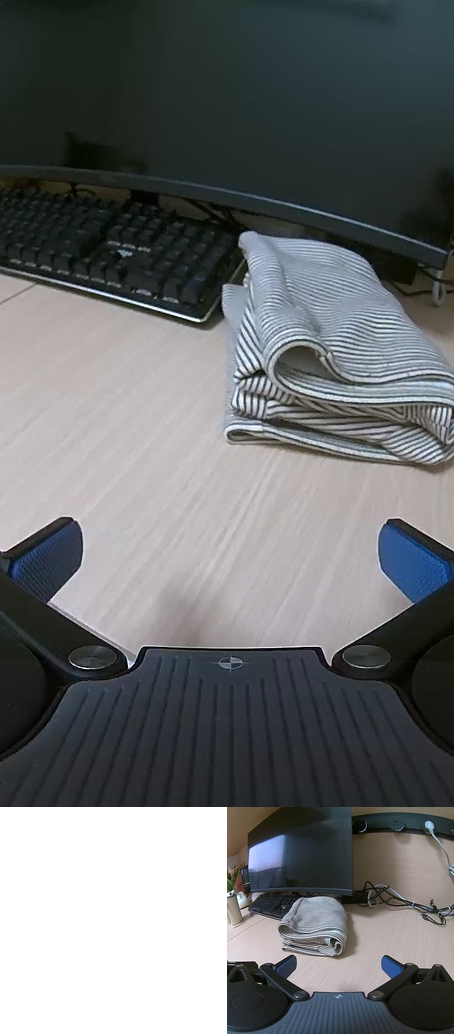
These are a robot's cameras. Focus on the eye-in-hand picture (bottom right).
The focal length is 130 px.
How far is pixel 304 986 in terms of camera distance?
0.204m

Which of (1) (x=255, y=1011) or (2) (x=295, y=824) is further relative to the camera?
(2) (x=295, y=824)

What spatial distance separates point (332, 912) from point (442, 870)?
42.0 centimetres

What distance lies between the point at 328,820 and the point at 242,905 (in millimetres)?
755

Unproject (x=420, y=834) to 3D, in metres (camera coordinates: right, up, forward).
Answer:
(0.286, 0.310, 0.323)

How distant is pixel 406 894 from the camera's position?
1.499 feet

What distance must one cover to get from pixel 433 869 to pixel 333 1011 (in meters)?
0.513

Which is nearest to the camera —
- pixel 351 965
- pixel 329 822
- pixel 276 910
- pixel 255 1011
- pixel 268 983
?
pixel 255 1011

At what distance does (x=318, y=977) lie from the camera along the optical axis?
8.71 inches

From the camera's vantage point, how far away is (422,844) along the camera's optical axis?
0.339m

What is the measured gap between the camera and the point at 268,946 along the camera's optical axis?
1.043ft

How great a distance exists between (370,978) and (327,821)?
1.336ft

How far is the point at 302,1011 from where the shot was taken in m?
0.043

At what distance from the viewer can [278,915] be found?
45.5 cm

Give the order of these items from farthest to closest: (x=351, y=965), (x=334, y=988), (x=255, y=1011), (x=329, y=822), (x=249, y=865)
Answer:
(x=249, y=865) → (x=329, y=822) → (x=351, y=965) → (x=334, y=988) → (x=255, y=1011)

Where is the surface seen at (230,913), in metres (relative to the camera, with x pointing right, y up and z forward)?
(-0.502, 0.035, 0.435)

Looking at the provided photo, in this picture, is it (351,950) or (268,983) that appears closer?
(268,983)

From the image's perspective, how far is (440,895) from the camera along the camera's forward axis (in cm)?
37.7

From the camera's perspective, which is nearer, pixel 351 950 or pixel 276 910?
pixel 351 950

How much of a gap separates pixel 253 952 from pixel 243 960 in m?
0.041

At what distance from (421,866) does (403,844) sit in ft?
0.339

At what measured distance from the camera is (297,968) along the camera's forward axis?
0.243 meters

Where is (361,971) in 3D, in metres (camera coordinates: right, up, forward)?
(0.040, -0.093, 0.226)
